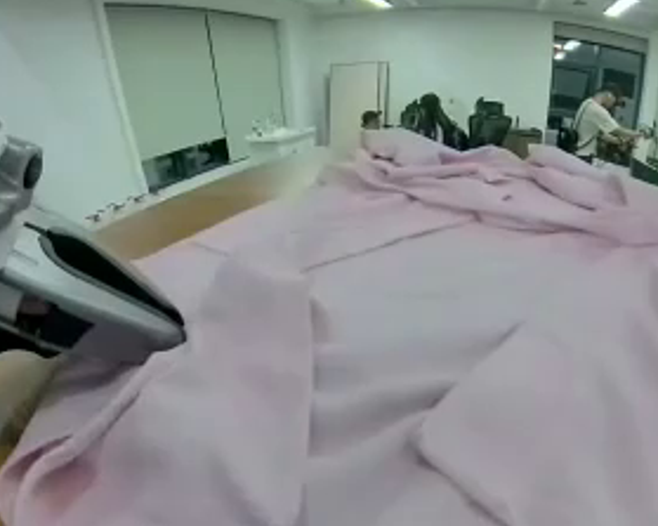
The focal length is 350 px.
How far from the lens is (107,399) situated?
14.5cm

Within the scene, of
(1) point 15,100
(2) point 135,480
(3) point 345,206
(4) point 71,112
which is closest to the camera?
(2) point 135,480

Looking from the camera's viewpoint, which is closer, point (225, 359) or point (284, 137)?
point (225, 359)

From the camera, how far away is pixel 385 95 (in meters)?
6.36

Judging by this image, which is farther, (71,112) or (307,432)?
(71,112)

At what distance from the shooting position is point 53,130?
269.6 cm

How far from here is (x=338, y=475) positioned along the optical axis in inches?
4.54

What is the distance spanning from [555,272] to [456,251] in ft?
0.26

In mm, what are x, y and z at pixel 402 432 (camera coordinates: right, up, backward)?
(31, -67, -132)

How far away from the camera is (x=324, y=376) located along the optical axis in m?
0.16

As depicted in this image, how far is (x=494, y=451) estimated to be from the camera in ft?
0.40

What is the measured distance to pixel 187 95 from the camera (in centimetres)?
437.1

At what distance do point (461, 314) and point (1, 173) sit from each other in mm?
251

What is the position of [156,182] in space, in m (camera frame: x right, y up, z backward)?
(-2.068, 1.070, -4.170)

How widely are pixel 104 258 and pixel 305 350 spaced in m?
0.12

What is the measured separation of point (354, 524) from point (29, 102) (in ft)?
12.43

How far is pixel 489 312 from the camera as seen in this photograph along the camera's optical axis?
213mm

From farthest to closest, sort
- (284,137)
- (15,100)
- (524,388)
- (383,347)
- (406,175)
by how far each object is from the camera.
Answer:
(284,137), (15,100), (406,175), (383,347), (524,388)

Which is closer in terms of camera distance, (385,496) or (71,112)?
(385,496)

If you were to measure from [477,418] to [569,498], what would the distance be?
0.05 metres

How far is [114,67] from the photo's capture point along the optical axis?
125.00 inches

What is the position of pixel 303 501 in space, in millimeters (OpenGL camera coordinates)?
(-7, -82, -105)

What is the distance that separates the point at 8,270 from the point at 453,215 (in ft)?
1.21
